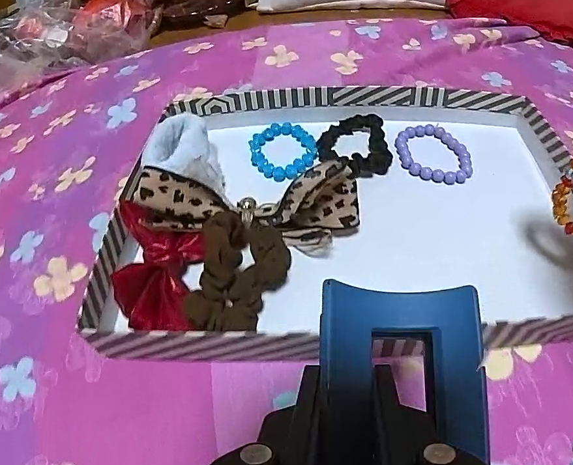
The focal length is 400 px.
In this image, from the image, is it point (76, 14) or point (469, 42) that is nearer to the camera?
point (469, 42)

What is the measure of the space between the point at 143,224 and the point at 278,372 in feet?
0.41

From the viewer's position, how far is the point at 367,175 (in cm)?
30.1

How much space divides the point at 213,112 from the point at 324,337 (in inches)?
11.45

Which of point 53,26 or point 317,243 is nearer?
point 317,243

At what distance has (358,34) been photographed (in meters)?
0.49

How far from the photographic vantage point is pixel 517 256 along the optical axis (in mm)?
237

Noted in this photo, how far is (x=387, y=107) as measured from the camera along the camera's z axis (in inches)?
13.20

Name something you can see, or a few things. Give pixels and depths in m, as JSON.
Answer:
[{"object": "flowered pink bedspread", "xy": [24, 359], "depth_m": 0.233}]

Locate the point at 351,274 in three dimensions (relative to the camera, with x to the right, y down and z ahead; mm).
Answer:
(40, 26, 245)

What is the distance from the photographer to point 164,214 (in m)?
0.24

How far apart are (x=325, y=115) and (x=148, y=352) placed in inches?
9.63

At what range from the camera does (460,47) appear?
427 mm

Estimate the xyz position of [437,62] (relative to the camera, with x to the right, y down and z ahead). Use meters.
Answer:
(0.168, -0.205, 0.417)

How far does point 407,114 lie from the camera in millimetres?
338

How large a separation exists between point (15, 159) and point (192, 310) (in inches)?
14.98

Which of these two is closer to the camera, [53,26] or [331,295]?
[331,295]

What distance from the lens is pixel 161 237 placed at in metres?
0.25
